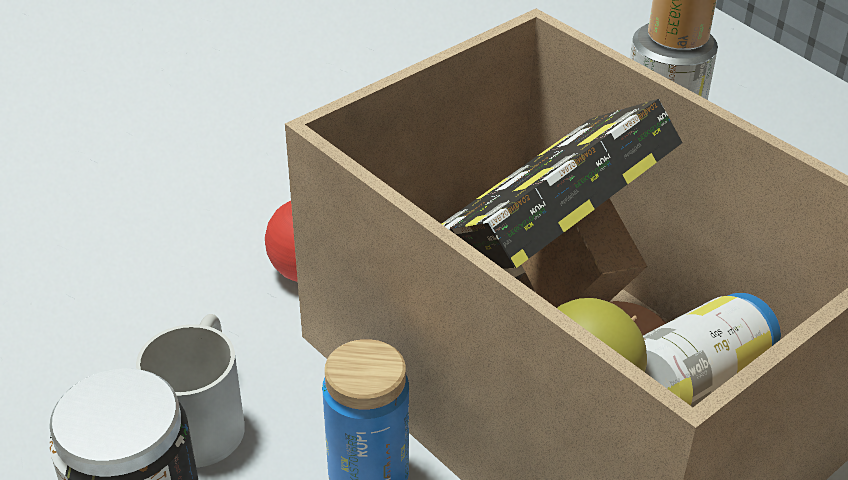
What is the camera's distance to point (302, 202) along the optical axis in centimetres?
89.5

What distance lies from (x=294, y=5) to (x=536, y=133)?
0.50m

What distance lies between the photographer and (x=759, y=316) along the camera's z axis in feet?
2.83

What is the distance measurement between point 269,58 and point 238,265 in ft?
1.16

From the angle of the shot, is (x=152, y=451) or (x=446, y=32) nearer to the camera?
(x=152, y=451)

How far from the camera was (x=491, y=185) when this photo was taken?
106.3 centimetres

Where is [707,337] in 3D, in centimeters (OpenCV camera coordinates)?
(19.6, 6.8, 81.9)

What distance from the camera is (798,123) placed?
1.25 metres

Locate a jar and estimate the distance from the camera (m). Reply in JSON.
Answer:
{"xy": [366, 412], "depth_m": 0.806}

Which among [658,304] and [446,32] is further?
[446,32]

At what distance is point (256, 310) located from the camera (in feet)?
3.38

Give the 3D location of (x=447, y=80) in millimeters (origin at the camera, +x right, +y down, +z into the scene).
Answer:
(19, -128, 946)

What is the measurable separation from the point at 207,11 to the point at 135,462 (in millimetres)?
803

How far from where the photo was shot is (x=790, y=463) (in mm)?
807

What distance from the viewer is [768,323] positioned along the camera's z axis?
0.87 metres

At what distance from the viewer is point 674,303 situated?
100.4 centimetres

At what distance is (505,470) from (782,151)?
30.0cm

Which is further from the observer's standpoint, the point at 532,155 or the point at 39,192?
the point at 39,192
